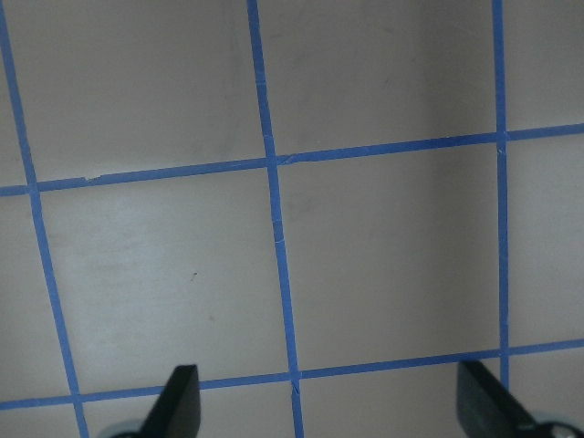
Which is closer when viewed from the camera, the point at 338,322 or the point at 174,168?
the point at 174,168

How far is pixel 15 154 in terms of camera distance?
429mm

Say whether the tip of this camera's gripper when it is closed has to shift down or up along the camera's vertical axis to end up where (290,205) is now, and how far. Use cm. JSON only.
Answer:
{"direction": "up", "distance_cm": 7.2}

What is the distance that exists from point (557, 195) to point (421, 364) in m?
0.235

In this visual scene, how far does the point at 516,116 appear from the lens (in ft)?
1.425

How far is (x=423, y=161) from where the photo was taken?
1.444ft

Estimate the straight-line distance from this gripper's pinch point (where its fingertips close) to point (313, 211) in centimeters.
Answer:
29.4

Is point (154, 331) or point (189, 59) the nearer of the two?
point (189, 59)

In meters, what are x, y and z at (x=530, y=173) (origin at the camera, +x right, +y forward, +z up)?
(0.248, 0.444, 0.047)

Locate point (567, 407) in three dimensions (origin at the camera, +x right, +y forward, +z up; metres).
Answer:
(0.319, 0.491, -0.220)

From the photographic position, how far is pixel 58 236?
0.444 meters

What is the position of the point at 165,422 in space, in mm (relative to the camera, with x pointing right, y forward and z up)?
(-33, 111, -53)

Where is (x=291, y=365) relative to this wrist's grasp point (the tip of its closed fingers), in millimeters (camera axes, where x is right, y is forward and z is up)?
(-14, 315, -106)

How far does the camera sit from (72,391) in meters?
0.474

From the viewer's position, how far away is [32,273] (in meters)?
0.450

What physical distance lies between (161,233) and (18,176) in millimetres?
154

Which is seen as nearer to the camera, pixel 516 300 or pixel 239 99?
pixel 239 99

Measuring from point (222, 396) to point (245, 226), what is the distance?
0.648 feet

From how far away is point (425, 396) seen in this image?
485 millimetres

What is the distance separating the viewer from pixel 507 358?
1.572 ft

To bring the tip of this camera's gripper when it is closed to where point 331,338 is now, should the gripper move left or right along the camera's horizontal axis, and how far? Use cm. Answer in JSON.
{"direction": "right", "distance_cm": 3.0}

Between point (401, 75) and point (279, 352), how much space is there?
1.054 ft

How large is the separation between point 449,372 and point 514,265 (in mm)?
141

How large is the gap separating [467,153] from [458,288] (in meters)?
0.146

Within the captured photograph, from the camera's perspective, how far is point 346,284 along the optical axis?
46.0cm
